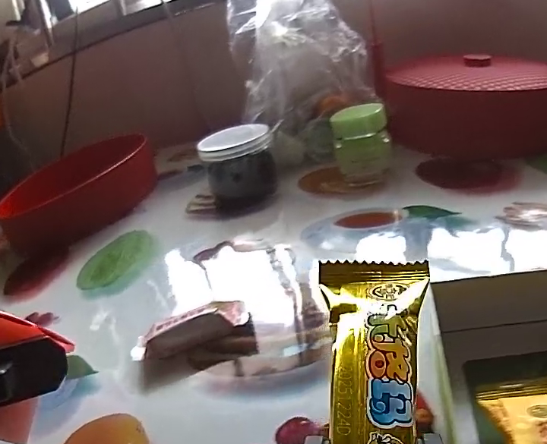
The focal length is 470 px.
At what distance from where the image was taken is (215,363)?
26.2 centimetres

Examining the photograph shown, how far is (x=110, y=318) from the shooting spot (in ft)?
1.101

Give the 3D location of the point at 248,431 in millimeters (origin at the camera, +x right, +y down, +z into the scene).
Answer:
(-15, 101, 213)

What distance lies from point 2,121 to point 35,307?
0.487 metres

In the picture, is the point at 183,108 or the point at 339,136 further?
the point at 183,108

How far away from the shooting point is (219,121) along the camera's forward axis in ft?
2.294

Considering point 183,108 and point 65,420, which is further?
point 183,108

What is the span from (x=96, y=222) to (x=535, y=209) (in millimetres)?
427

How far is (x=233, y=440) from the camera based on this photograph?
210 millimetres

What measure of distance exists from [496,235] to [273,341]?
0.174 m

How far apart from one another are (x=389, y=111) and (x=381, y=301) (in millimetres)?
395

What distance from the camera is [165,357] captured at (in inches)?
10.93

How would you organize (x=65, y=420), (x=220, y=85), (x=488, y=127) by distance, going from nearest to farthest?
1. (x=65, y=420)
2. (x=488, y=127)
3. (x=220, y=85)

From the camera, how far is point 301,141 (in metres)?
0.492

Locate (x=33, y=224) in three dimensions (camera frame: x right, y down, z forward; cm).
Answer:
(-26.3, -1.1, 46.6)

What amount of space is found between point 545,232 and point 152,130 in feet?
1.952

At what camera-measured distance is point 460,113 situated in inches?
16.49

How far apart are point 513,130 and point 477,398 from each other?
317 millimetres

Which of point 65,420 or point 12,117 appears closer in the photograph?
point 65,420

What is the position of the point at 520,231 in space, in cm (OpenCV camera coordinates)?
(17.6, 0.1, 30.5)

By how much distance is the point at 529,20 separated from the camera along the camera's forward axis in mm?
552

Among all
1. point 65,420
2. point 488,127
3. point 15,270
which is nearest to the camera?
point 65,420

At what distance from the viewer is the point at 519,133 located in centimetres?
41.1
